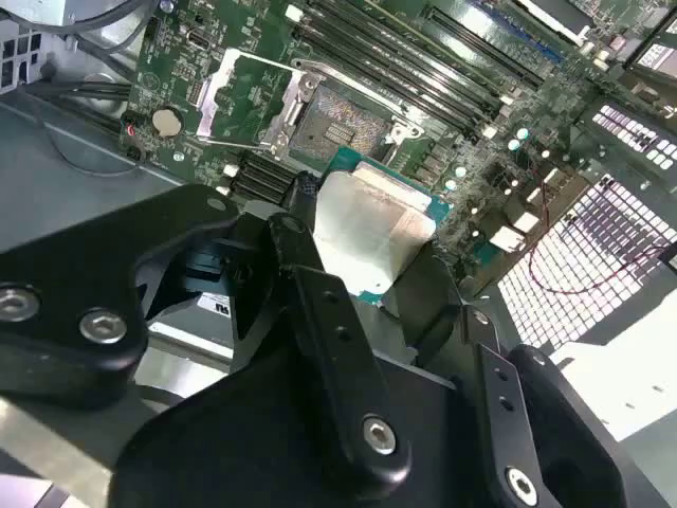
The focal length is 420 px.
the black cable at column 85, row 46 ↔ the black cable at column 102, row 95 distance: 1.3 in
